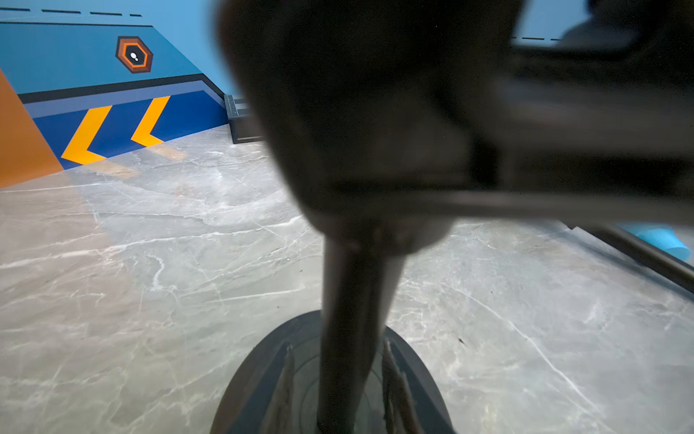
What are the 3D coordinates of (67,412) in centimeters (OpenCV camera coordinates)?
(-13.6, 9.4, 12.1)

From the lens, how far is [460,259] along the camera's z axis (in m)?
0.216

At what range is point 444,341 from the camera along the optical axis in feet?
0.517

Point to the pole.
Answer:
(352, 319)

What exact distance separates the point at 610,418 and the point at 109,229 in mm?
381

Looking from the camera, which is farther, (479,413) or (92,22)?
(92,22)

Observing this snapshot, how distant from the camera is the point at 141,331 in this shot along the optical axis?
154mm

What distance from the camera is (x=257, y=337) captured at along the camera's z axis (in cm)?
15.5

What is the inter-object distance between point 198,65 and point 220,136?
0.431 ft

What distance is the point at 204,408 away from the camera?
12.5 cm

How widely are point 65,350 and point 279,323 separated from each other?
0.124 m

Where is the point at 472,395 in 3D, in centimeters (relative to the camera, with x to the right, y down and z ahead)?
(7.4, 9.5, 13.5)

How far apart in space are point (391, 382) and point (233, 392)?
0.091 metres

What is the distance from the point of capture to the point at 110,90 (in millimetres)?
347

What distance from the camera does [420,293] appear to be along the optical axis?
0.185 m

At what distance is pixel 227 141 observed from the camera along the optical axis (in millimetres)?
402

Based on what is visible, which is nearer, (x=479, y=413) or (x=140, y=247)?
(x=479, y=413)
